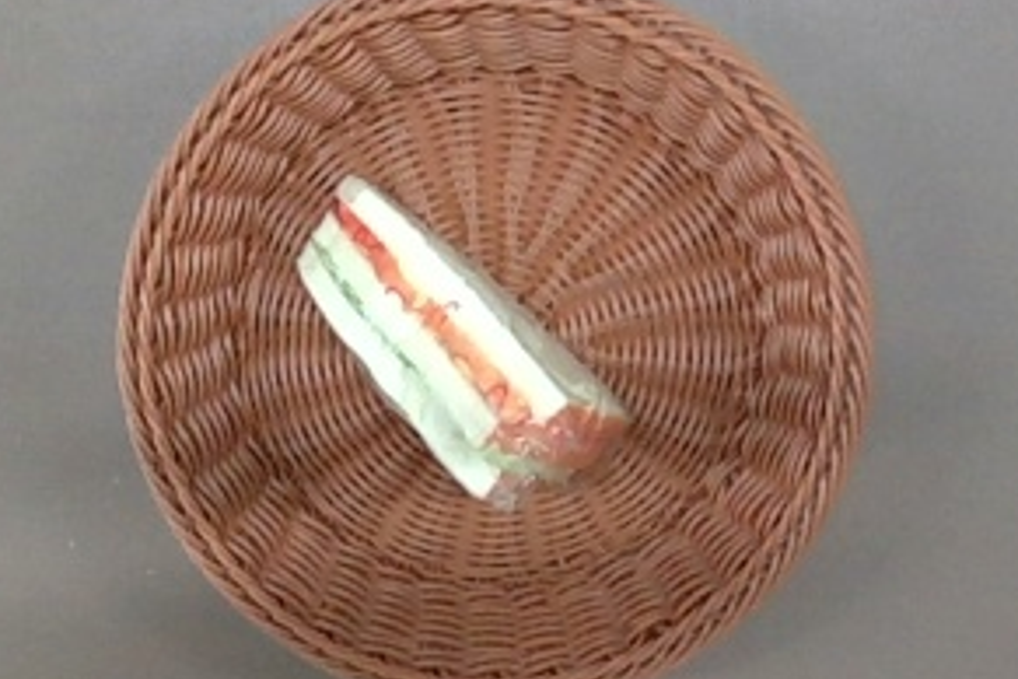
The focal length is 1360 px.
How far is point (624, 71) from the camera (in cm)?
53.1
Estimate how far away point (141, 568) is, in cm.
60.1
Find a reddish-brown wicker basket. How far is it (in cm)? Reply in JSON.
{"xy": [554, 120], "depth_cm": 55.1}
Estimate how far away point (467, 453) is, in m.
0.464
